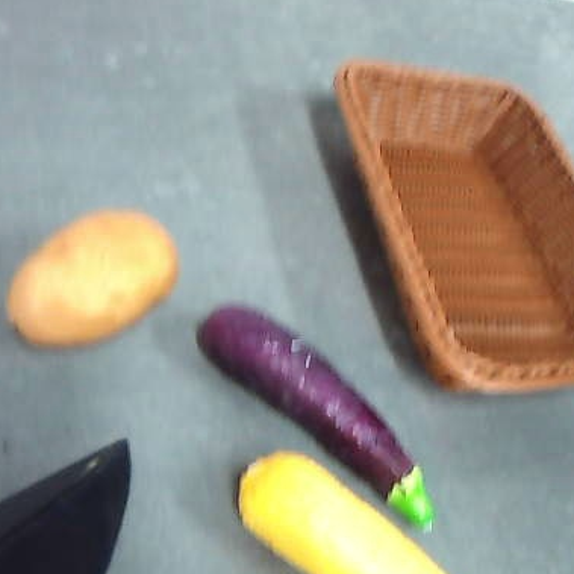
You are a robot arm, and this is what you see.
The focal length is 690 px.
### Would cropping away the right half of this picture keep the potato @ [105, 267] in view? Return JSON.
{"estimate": "yes"}

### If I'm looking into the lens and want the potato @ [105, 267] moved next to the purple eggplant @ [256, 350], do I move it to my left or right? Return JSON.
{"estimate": "left"}

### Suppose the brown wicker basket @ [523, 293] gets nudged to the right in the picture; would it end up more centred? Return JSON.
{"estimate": "no"}

